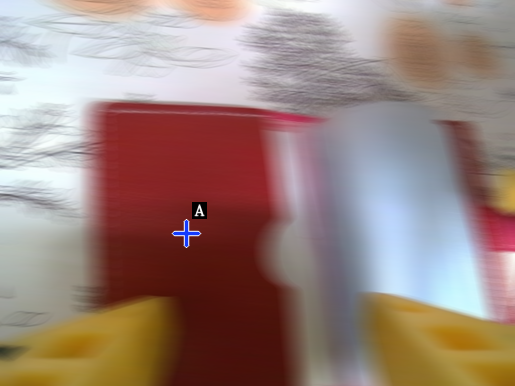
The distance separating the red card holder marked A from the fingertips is 3 cm.
